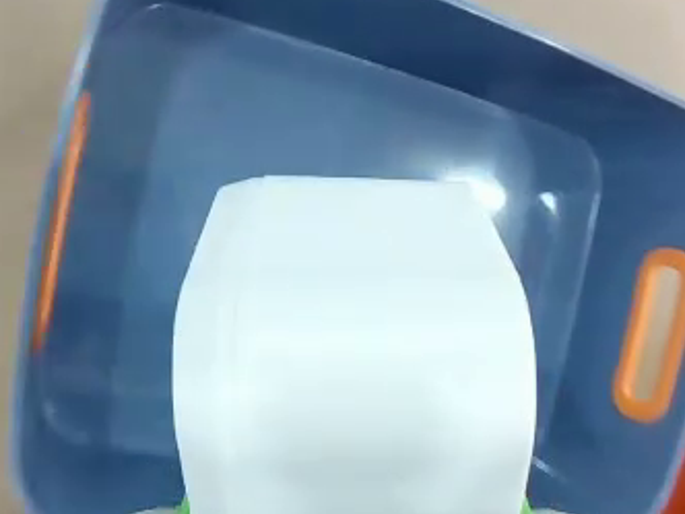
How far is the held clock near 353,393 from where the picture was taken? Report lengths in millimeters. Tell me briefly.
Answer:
The distance between the lens and the held clock near 353,393 is 86mm.
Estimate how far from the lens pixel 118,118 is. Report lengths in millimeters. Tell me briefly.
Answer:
From the lens, pixel 118,118 is about 285mm away.
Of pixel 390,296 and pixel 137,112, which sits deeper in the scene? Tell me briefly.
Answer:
Seen from the camera, of pixel 390,296 and pixel 137,112 the further one is pixel 137,112.
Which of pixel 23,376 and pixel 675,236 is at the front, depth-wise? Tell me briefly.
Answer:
The nearer to the camera, of pixel 23,376 and pixel 675,236, is pixel 23,376.
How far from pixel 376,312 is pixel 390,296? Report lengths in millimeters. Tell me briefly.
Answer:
The direct distance between pixel 390,296 and pixel 376,312 works out to 3mm.
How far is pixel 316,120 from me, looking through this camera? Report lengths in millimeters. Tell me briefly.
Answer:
Seen from the camera, pixel 316,120 lies at a depth of 318mm.
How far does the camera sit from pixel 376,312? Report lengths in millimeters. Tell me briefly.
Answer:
Along the camera's viewing axis, pixel 376,312 is 87mm out.
